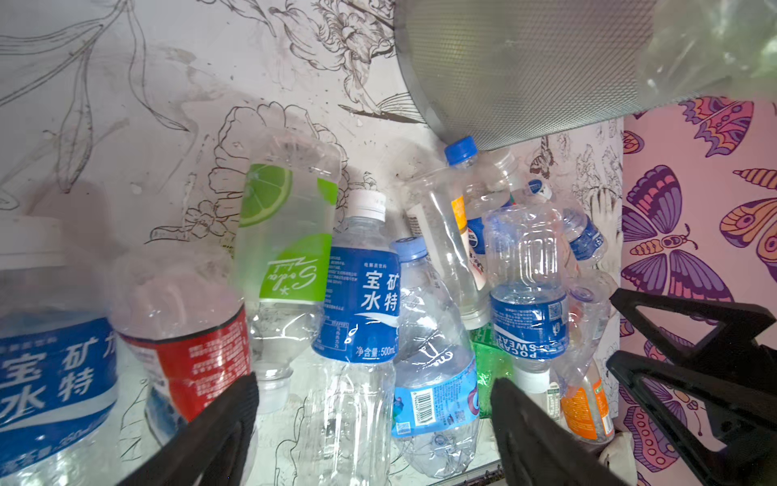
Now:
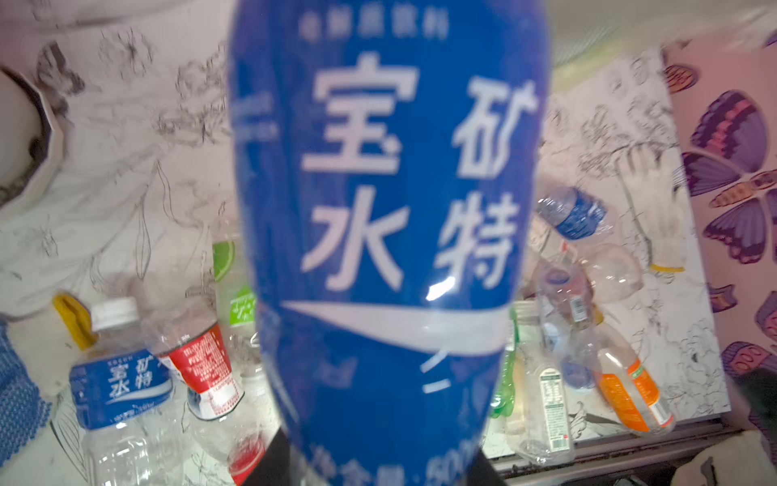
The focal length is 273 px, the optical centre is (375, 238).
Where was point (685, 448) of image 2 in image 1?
[596, 449]
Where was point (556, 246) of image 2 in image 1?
[573, 262]
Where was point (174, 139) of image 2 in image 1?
out of view
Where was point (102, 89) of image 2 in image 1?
out of view
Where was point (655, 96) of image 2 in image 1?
[616, 151]
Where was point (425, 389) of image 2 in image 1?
moved
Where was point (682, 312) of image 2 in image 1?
[607, 335]
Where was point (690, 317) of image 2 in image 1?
[610, 339]
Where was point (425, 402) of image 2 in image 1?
moved
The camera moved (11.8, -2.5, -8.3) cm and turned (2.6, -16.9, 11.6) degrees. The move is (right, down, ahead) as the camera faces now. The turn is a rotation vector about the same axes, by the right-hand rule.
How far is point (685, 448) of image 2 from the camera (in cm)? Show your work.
In image 1: (596, 449)
Lens distortion: small, but non-square pixels can throw off triangulation
Estimated depth ≈ 42.1 cm
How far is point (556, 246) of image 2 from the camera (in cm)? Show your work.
In image 1: (573, 262)
Lens distortion: small
Corrected for the turn = (573, 262) rotated by (-2.6, 16.9, -11.6) degrees = (738, 221)
Shift in x = 738 - 556 = 182 px
Pixels from centre = 738 - 375 = 363 px
Depth = (focal length * move right - pixels from centre * move ahead) / shift = (273 * 11.8 - 363 * (-8.3)) / 182 = (3221.4 - (-3012.9)) / 182 = 6234.3 / 182 = 34.3 cm
